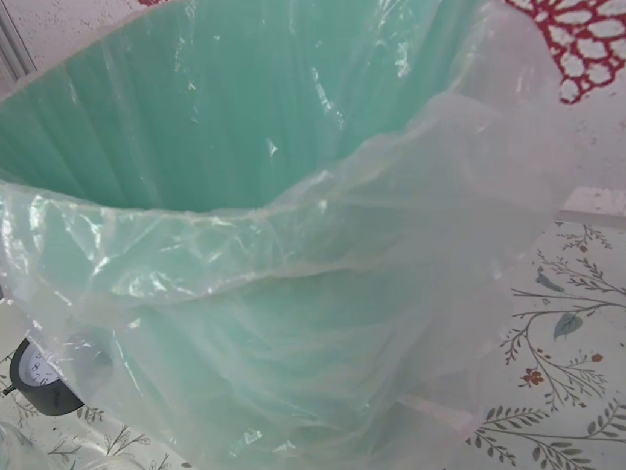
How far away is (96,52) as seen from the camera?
0.783 ft

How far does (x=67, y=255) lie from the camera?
0.371ft

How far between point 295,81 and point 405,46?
7.5cm

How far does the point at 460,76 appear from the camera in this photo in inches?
5.43

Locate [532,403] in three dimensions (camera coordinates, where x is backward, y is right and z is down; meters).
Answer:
(-0.334, 0.161, 0.121)

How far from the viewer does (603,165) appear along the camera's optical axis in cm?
48.9

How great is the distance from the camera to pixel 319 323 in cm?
12.6

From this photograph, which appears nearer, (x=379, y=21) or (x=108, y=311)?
(x=108, y=311)

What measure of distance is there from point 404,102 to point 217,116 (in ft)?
0.434

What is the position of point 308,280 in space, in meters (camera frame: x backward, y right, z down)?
(-0.113, -0.002, 0.012)

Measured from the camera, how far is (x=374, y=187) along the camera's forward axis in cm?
10.4

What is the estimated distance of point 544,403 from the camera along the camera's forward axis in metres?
0.335

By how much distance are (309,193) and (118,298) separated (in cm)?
6.5

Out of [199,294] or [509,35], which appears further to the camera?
[509,35]

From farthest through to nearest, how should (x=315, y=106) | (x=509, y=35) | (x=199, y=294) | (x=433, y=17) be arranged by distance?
1. (x=315, y=106)
2. (x=433, y=17)
3. (x=509, y=35)
4. (x=199, y=294)

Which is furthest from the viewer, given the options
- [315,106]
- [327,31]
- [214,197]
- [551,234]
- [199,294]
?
[551,234]

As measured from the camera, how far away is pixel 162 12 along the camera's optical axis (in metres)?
0.271

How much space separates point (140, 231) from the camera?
0.340 ft

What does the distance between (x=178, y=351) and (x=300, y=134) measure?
7.97 inches

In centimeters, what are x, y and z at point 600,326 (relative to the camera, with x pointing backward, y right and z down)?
(-38.1, 23.0, 7.4)

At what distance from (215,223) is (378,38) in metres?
0.195

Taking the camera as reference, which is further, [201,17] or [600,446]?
[600,446]
